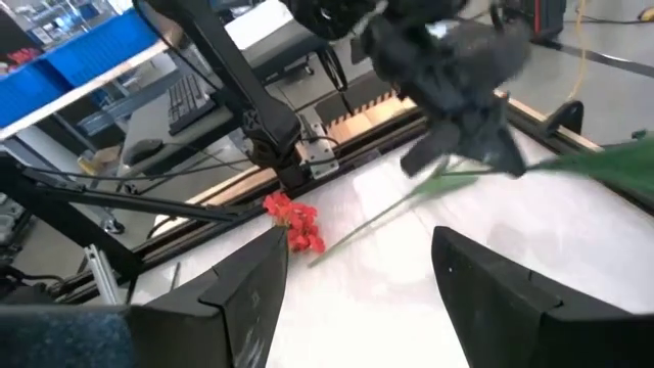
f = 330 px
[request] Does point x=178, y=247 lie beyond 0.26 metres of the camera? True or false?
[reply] true
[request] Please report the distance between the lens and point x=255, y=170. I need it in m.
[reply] 0.72 metres
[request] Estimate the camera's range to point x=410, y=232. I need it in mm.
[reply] 459 millimetres
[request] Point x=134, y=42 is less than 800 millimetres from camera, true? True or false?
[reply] false
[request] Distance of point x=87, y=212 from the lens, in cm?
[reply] 55 centimetres
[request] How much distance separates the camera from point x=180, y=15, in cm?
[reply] 42 centimetres
